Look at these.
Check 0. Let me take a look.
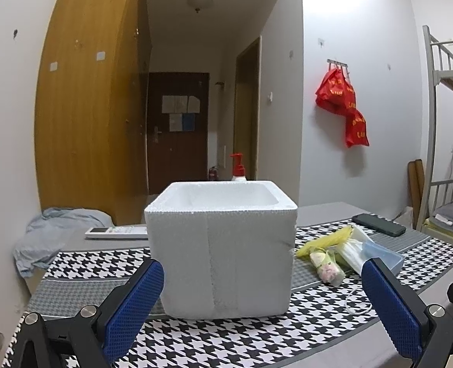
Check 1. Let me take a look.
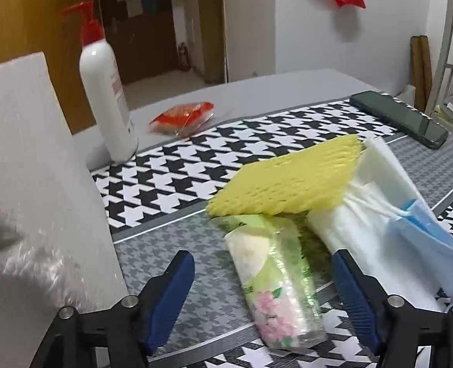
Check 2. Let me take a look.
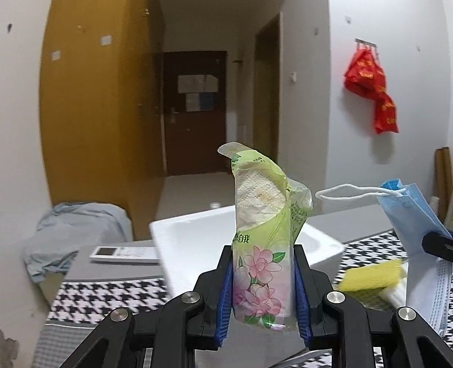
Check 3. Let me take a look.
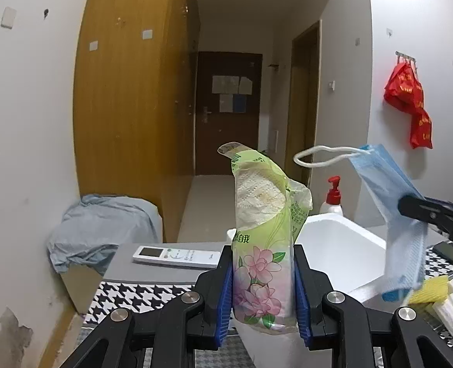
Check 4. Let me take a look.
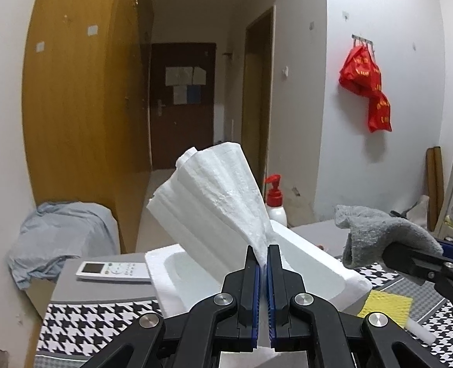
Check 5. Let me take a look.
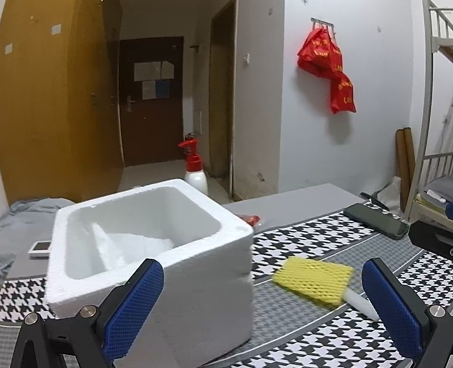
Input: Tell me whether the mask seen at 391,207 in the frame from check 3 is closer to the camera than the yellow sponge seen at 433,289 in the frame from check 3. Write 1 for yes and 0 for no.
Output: 1
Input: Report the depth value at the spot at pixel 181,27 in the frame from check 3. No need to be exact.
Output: approximately 6 feet
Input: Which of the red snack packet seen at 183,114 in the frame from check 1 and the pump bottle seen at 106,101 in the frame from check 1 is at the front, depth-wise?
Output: the pump bottle
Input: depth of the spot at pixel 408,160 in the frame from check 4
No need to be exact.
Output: approximately 5 feet
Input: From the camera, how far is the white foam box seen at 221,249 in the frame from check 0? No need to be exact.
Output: approximately 1 foot
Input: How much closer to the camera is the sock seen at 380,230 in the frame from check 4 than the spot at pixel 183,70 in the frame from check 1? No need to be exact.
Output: 10 feet
